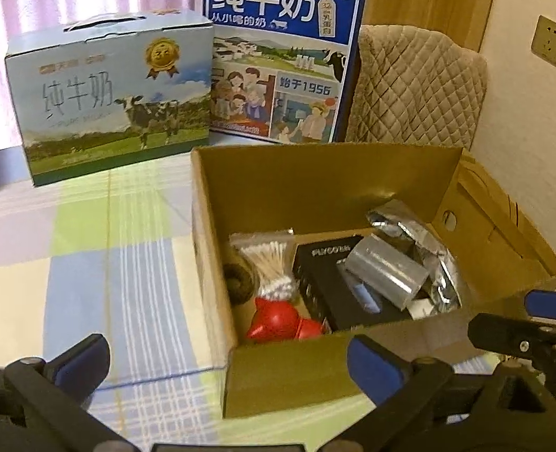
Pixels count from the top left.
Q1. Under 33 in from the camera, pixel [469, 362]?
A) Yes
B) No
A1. A

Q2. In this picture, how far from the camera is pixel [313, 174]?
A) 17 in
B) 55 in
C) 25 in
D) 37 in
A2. A

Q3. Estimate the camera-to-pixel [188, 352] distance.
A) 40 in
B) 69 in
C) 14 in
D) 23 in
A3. C

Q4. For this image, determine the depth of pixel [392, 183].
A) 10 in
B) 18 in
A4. B

